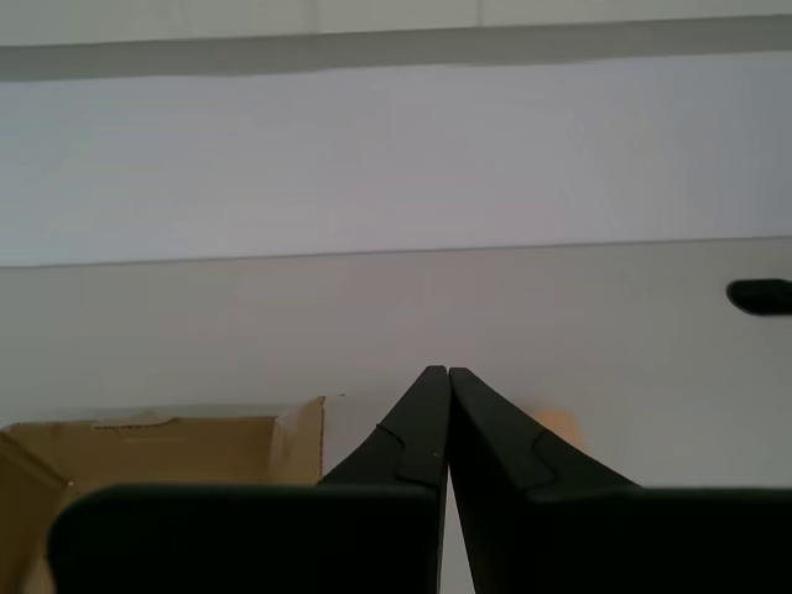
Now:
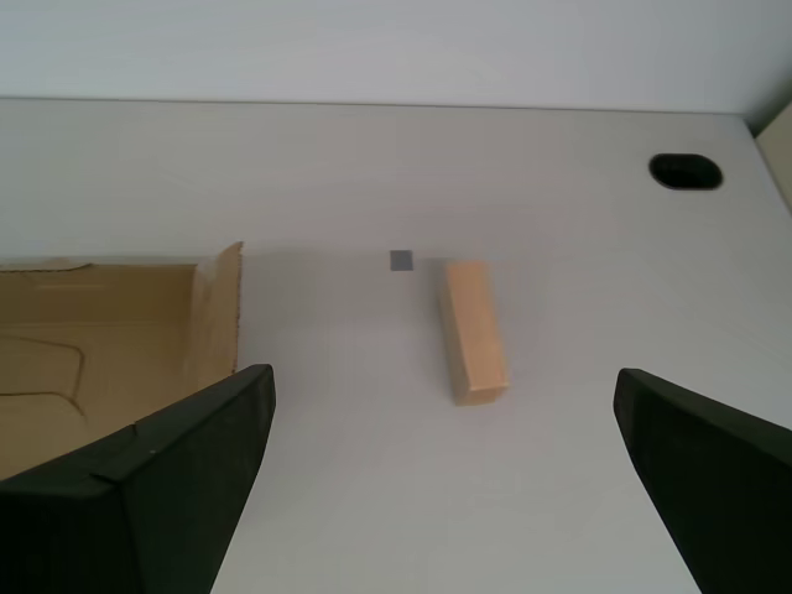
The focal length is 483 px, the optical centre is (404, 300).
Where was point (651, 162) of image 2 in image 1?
[729, 290]
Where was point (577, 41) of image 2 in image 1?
[633, 183]
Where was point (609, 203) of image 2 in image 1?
[691, 334]
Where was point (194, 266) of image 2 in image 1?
[274, 418]
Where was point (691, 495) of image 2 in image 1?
on the gripper
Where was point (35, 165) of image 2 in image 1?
[135, 322]
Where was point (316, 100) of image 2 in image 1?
[385, 251]
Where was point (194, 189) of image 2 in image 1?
[273, 339]
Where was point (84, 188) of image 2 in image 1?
[174, 341]
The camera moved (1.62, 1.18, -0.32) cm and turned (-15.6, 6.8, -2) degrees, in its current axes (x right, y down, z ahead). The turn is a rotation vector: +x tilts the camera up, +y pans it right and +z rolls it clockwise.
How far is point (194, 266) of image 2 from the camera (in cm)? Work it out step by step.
Match in image 1: (274, 418)
Lens distortion: small
With the camera's turn undone = (274, 418) rotated by (15.6, -6.8, 2) degrees = (213, 280)
Shift in x = 213 - 194 = 19 px
Pixels from centre = 213 - 404 = -191 px
Depth = (focal length · move right - pixels from centre · move ahead) / shift = (483 · 1.62 - (-191) · (-0.32)) / 19 = (782.46 - 61.12) / 19 = 721.34 / 19 = 38.0 cm
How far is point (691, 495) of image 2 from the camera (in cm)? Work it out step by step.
Match in image 1: it moves with the camera, so can't triangulate
Depth by eye ≈ 8.2 cm
